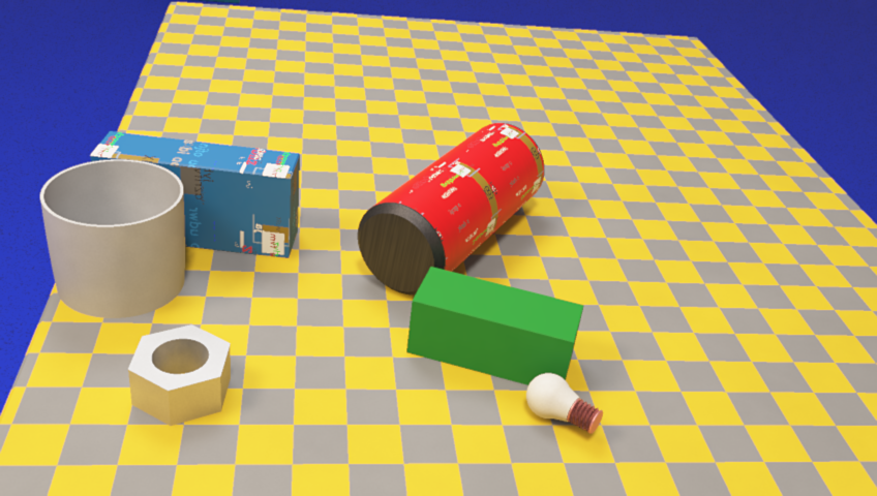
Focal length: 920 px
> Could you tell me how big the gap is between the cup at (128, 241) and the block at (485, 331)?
12.0 cm.
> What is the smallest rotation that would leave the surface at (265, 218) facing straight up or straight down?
90°.
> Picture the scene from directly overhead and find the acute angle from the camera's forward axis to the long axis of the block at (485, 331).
78°.
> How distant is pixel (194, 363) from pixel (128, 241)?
6.5 cm.
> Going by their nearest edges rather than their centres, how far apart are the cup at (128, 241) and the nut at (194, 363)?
4.1 cm.
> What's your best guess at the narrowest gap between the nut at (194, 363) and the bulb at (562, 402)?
13.4 cm.
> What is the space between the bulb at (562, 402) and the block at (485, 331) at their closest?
0.5 cm.
